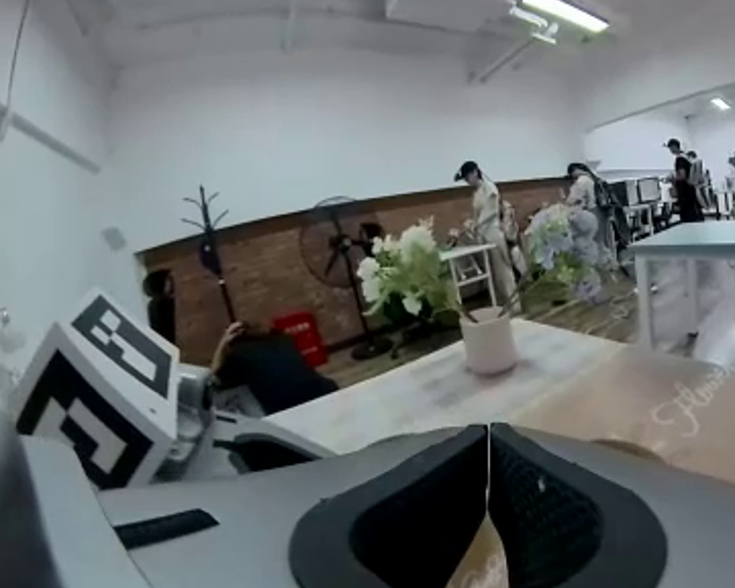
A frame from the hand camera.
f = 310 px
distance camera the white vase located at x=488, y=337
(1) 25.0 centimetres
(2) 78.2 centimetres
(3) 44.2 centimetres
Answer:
3
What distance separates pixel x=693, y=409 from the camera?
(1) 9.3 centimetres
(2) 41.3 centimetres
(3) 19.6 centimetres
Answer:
3
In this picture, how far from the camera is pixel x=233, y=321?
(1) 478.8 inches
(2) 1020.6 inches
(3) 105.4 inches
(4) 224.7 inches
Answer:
3
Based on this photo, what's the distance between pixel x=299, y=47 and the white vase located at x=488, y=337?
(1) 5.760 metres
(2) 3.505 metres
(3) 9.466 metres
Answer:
2
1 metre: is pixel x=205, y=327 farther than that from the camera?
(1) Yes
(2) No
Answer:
1
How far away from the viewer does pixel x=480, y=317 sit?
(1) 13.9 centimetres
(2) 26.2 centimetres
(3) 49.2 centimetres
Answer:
3
